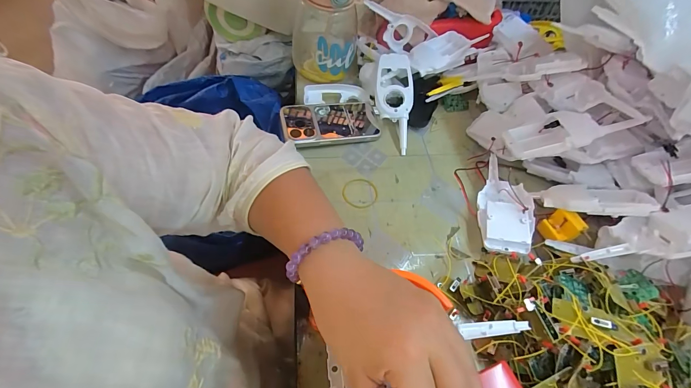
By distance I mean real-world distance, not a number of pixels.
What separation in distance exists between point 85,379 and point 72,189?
10.7 cm

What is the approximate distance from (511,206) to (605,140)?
0.540ft

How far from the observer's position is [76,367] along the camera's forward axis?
175 mm

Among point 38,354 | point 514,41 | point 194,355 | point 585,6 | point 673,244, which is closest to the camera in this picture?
point 38,354

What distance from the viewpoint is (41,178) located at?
175 mm

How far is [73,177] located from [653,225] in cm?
52.2

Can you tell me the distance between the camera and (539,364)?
280 mm

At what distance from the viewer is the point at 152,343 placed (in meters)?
0.21

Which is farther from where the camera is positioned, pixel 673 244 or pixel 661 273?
pixel 661 273

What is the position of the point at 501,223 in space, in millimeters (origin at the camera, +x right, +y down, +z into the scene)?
(185, 35, 380)

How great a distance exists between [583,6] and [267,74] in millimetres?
572

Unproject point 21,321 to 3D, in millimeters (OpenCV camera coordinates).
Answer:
(-160, 63, 158)

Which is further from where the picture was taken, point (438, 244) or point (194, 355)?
point (438, 244)

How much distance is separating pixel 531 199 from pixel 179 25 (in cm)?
106.4

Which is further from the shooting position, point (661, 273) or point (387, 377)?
point (661, 273)

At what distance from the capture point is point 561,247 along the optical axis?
0.37 m

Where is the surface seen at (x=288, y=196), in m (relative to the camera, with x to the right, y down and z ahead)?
(-0.051, 0.002, 0.290)

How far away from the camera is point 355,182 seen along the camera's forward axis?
0.45 m

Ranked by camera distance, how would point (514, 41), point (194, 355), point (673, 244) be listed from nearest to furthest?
point (194, 355) < point (673, 244) < point (514, 41)

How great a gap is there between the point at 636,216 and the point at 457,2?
15.86 inches

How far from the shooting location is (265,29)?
0.69 meters

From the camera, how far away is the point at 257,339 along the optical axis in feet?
1.22

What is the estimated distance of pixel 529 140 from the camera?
0.43m
